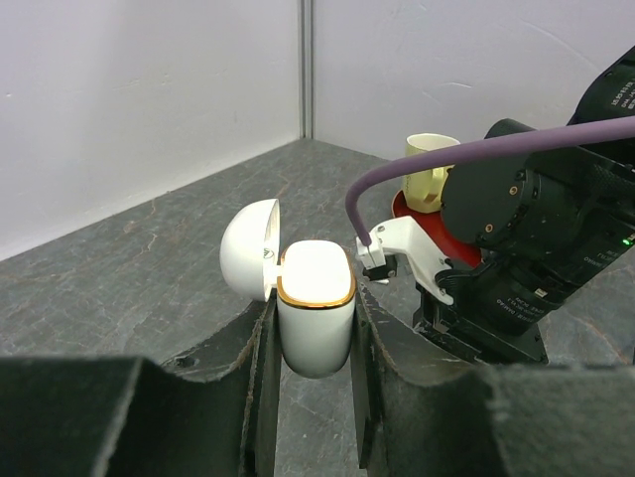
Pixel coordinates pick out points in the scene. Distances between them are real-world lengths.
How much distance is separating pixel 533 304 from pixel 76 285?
1.659 feet

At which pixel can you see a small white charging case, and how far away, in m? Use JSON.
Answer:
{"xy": [316, 303], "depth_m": 0.102}

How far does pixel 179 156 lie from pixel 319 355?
0.707 metres

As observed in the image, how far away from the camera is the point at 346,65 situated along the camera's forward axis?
852mm

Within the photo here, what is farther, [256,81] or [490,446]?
[256,81]

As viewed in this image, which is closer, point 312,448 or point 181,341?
point 312,448

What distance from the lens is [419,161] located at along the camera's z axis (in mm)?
157

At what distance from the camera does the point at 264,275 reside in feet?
0.392

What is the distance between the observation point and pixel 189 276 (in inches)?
19.85

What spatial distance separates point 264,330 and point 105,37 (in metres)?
0.643

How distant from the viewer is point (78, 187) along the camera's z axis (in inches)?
23.89

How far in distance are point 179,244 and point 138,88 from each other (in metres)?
0.277

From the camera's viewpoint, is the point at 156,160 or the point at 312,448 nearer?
the point at 312,448

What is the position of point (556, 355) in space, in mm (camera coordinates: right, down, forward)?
(245, 121, 405)

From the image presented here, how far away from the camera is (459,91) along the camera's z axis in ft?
2.395

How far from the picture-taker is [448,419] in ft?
0.141

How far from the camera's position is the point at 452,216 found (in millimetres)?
219

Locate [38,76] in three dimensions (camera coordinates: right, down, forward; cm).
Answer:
(-38.3, -22.0, 51.7)
